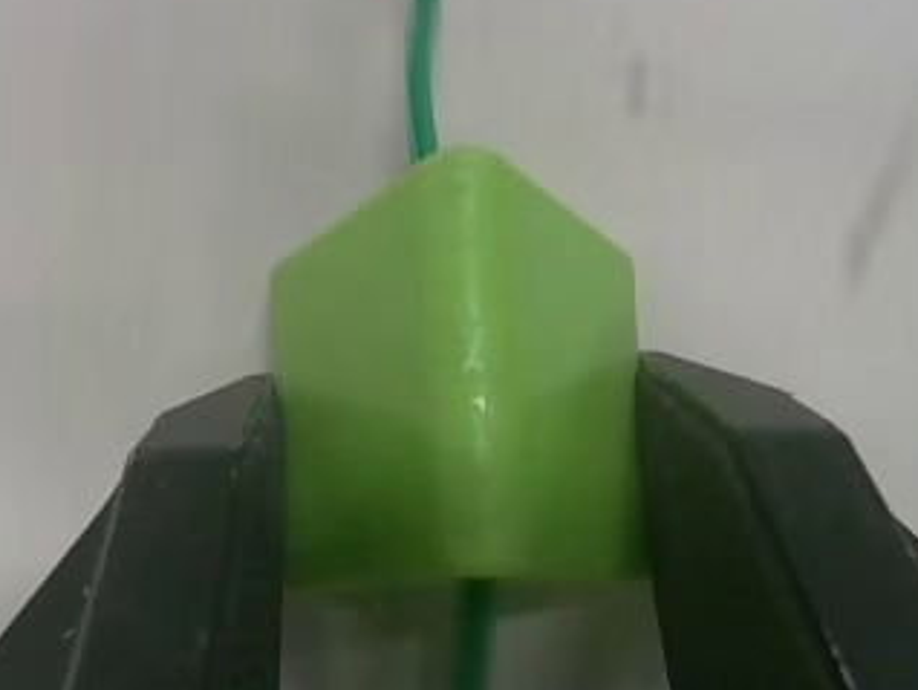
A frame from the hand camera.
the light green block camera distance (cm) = 8.0
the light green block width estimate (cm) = 3.0
